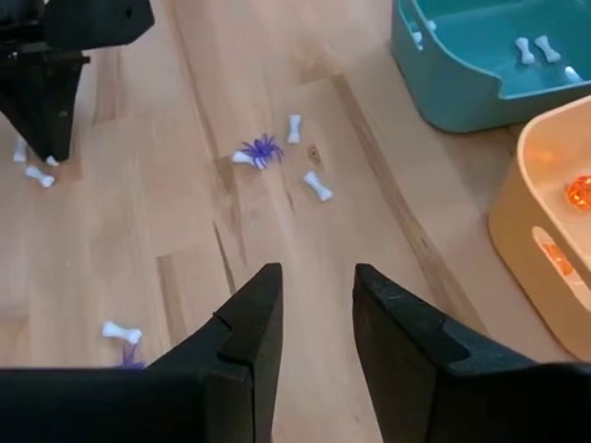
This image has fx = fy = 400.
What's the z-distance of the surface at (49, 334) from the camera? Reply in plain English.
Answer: The camera is separated from the surface at (49, 334) by 25 cm.
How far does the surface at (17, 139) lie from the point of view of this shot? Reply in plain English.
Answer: The distance from the camera to the surface at (17, 139) is 31 cm.
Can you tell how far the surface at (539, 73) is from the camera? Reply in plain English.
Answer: The depth of the surface at (539, 73) is 32 cm.
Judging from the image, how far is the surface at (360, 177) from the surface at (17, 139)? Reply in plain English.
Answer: Measured in 3D, the distance from the surface at (360, 177) to the surface at (17, 139) is 27 cm.
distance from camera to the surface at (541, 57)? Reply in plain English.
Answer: The camera sees the surface at (541, 57) at a depth of 32 cm.
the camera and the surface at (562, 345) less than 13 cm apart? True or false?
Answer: false
